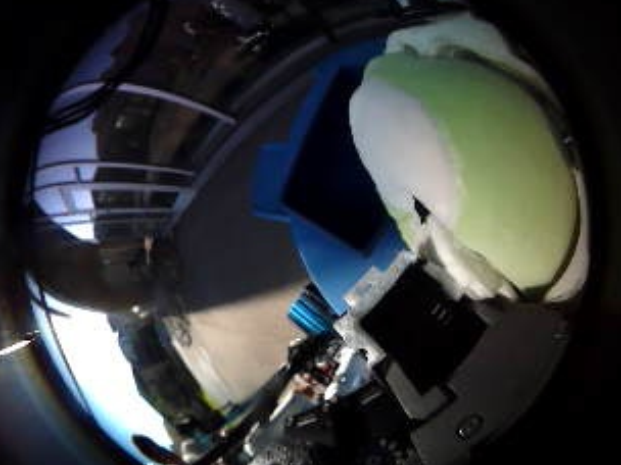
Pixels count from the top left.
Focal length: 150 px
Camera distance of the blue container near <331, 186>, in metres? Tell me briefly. That's 0.38 m.
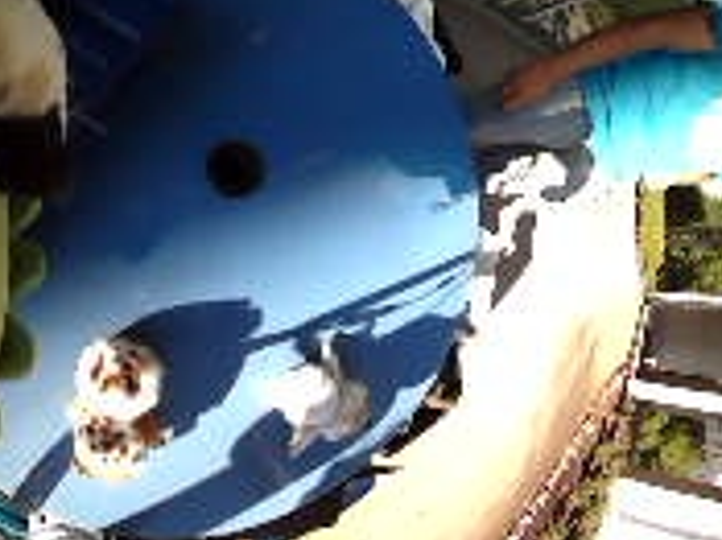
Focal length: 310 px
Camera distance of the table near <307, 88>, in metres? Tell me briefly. That's 0.41 m.
